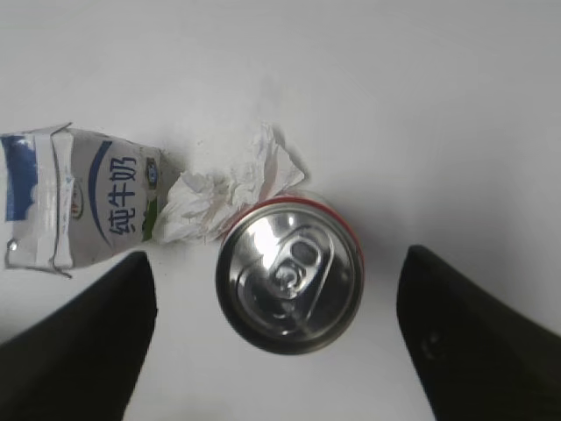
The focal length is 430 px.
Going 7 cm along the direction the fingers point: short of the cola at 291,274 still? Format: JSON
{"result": false}

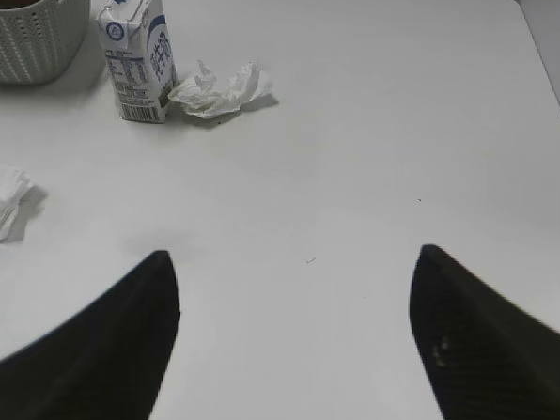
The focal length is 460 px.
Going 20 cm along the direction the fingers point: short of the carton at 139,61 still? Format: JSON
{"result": true}

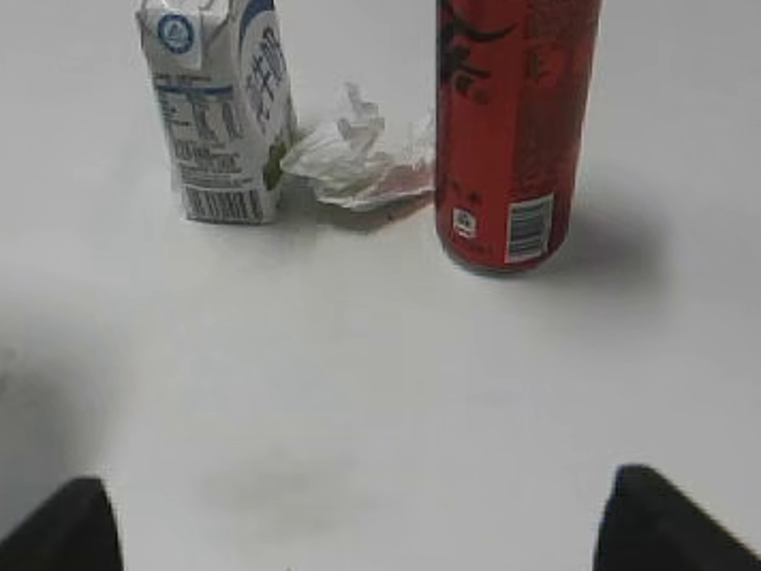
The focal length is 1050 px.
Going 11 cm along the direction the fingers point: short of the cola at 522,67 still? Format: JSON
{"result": true}

